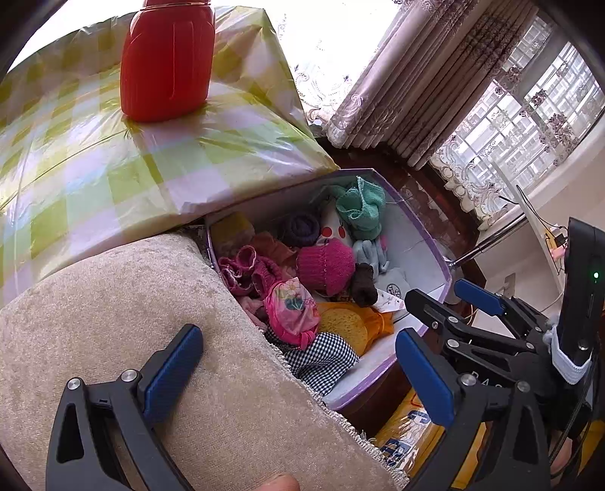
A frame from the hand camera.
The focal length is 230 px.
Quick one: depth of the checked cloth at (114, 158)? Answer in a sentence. The depth of the checked cloth at (114, 158) is 0.186 metres.
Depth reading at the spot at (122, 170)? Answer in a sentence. The spot at (122, 170) sits 0.185 metres from the camera.
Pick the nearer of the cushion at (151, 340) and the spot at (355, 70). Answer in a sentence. Measured from the camera, the closer of the cushion at (151, 340) and the spot at (355, 70) is the cushion at (151, 340).
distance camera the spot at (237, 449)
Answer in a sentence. The spot at (237, 449) has a depth from the camera of 0.071 metres.
